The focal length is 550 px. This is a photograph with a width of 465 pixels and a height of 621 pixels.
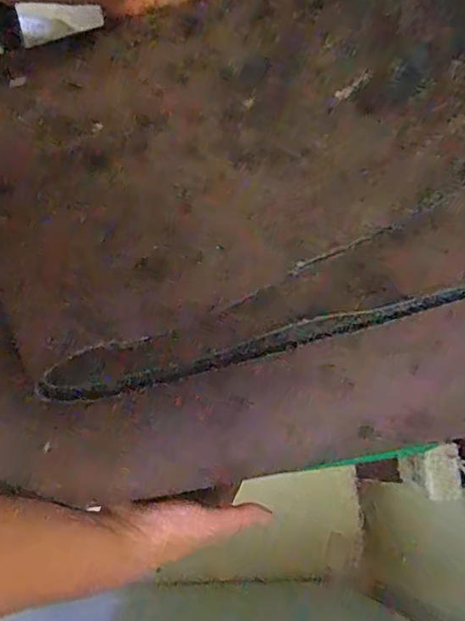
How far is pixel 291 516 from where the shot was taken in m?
1.064

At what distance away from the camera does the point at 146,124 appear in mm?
438

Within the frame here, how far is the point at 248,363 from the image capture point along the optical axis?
15.48 inches

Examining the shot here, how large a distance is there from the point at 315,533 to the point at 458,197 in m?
0.782

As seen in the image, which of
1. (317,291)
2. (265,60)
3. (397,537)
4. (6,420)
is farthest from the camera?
(397,537)

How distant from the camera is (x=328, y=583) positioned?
95.3 centimetres

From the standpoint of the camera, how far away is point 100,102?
0.437 m

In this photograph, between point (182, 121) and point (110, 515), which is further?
point (182, 121)

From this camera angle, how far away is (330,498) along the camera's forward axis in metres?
1.067

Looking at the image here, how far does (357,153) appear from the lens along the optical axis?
0.438 meters

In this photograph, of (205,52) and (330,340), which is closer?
(330,340)

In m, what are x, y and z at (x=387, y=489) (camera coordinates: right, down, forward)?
(0.277, 0.333, 1.043)

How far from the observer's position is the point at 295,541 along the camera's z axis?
1.034 metres

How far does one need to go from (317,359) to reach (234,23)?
0.931ft

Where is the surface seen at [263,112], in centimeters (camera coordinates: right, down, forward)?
(2.0, -15.2, 45.1)

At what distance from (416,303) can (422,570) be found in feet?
2.283

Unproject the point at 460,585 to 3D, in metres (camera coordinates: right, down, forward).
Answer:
(0.349, 0.434, 0.891)

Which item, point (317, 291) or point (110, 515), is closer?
point (110, 515)

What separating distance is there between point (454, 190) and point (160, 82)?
237mm

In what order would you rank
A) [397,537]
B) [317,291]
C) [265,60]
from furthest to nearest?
[397,537] → [265,60] → [317,291]

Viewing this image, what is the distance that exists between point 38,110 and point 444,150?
303 mm

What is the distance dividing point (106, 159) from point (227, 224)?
0.352 ft

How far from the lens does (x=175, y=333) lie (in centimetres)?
39.5
